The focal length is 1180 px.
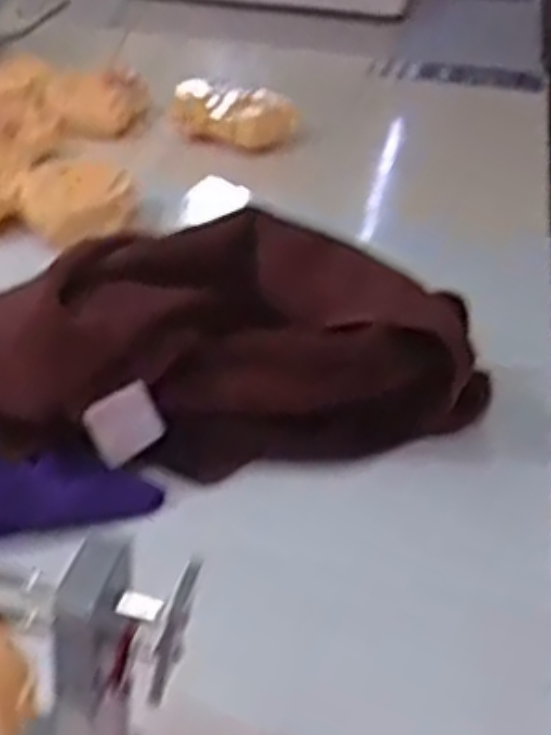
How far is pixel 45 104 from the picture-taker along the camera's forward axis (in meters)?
0.922

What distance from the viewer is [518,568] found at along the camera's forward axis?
52.3cm

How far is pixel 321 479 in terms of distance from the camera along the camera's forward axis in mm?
561

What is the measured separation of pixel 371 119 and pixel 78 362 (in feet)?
2.594

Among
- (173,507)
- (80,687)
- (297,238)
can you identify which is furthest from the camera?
(297,238)

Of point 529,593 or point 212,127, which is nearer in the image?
point 529,593

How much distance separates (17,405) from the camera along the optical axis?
1.739ft

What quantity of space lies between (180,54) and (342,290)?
0.757 metres

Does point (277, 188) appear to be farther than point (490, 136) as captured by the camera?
No

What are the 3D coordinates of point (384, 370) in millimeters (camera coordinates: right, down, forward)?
(51, 1, 563)

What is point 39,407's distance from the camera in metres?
0.532

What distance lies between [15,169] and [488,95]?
559mm

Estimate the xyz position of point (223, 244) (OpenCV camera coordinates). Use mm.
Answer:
(-26, -62, 587)

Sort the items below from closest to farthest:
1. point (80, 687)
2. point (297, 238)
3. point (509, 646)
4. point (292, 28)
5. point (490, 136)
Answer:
point (80, 687) → point (509, 646) → point (297, 238) → point (490, 136) → point (292, 28)

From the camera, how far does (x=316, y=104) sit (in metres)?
1.304

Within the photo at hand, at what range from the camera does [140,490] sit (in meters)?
0.537

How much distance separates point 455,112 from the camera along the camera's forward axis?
1.188 m

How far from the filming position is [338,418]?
574mm

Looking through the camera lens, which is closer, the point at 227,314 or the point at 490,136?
the point at 227,314

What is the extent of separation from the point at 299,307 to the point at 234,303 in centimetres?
3.2

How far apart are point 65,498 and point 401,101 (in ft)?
2.718

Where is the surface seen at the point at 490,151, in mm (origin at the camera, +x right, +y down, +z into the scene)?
(215, -217, 1199)

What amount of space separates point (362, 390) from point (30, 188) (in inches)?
12.84
